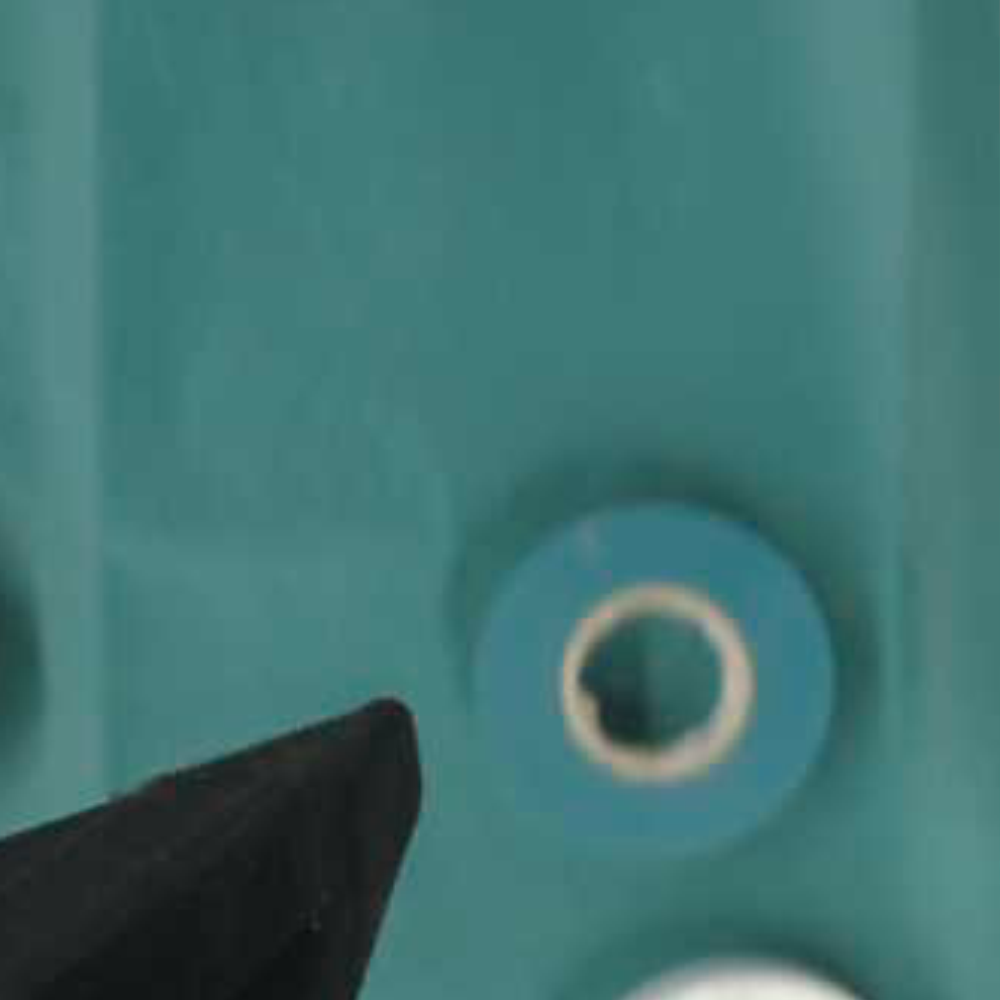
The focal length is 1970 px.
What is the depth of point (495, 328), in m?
0.385
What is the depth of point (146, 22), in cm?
37.0
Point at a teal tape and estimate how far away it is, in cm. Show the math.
Location: (628, 546)
Edges: (477, 678), (831, 678)
Span in the image = 831 − 477 = 354 px
Actual span ≈ 6.9 cm
Depth = focal length × actual span / span in the image = 1970 × 6.9 / 354 = 38.4 cm
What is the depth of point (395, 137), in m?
0.379
